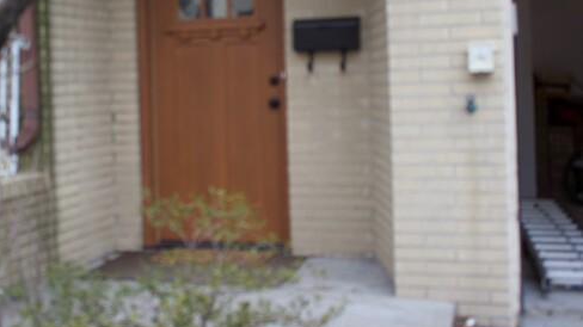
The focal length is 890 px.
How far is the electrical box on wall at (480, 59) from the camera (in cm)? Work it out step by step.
Endpoints: (480, 41), (480, 73)
Real span ≈ 18.5 cm
Span in the image = 73 − 41 = 32 px
Depth = focal length × real span ÷ span in the image = 890 × 18.5 ÷ 32 = 514.5 cm
